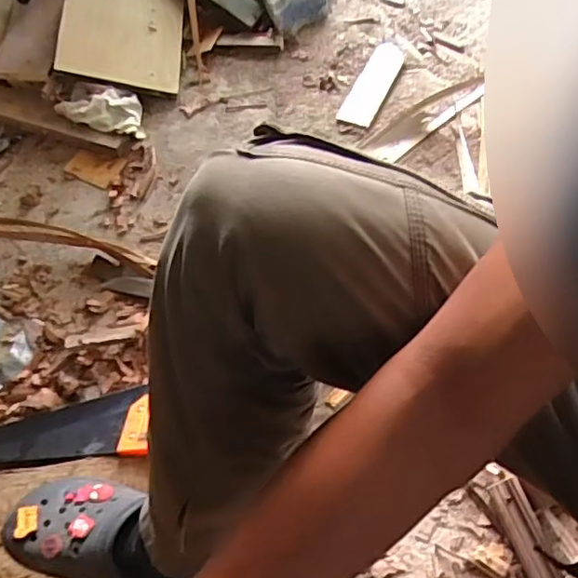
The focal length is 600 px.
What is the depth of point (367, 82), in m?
1.089
